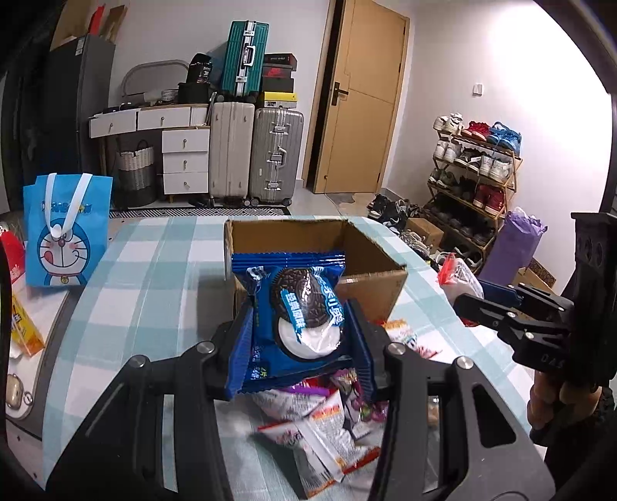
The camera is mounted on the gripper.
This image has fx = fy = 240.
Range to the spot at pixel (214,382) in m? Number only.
0.06

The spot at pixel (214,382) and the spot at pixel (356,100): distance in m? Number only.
3.21

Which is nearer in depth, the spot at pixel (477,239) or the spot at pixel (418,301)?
spot at pixel (418,301)

